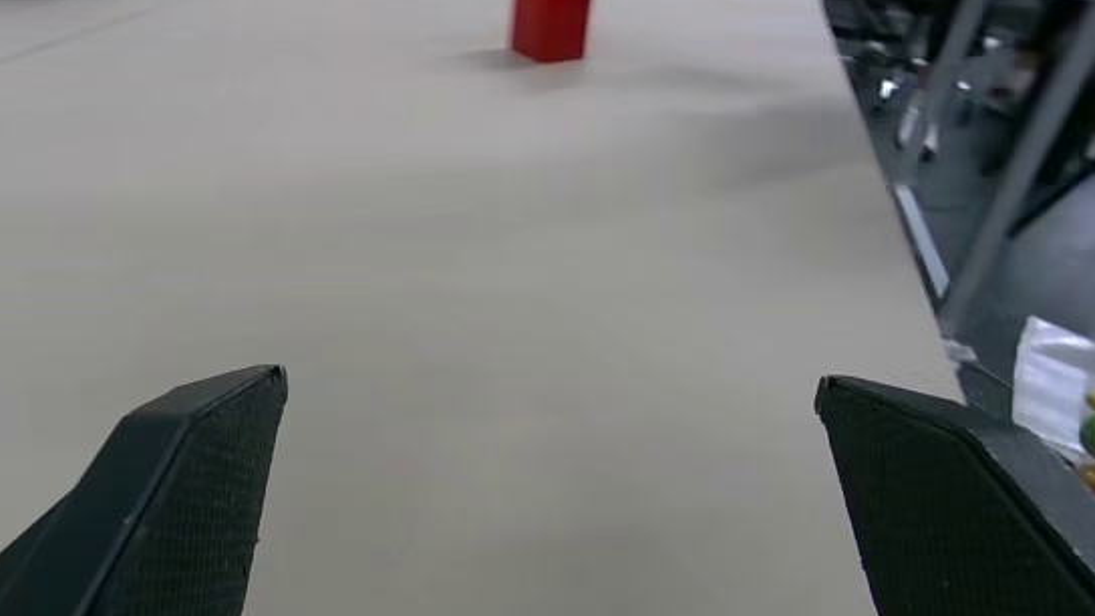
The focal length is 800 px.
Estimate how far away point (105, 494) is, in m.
0.065
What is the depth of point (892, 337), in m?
0.236
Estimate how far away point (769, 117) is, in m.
0.381
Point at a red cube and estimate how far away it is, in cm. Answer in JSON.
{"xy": [552, 13], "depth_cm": 41.6}
